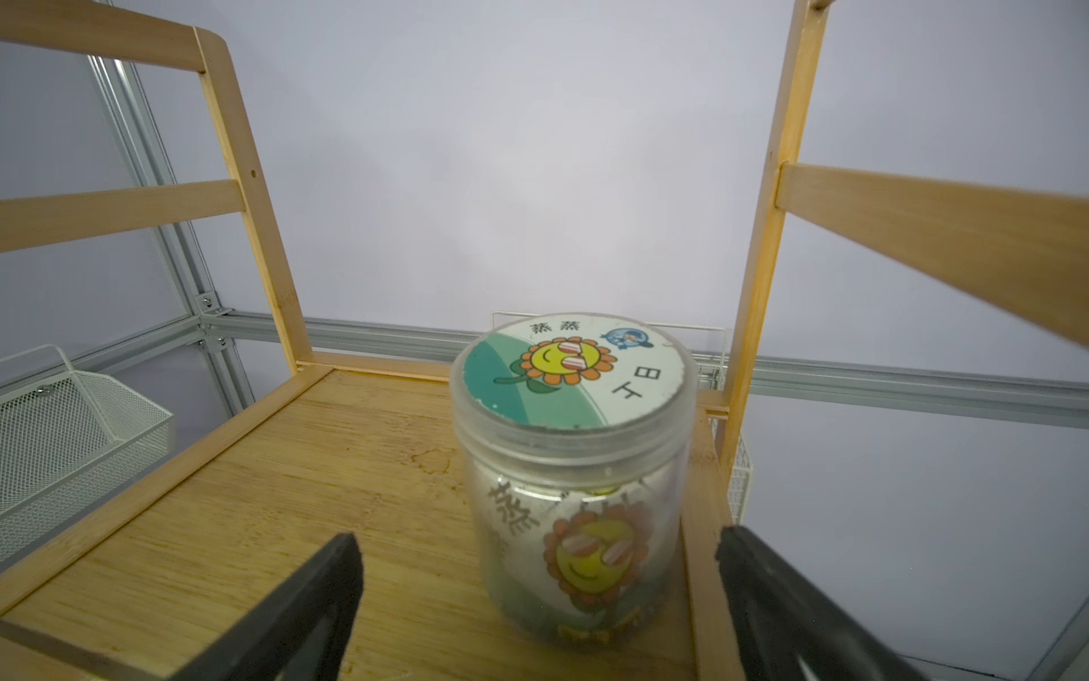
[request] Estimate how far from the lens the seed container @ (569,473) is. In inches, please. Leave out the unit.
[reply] 4.0
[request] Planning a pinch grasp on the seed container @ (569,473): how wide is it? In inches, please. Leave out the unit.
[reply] 2.6
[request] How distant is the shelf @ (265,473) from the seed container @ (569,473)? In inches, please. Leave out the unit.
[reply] 7.6
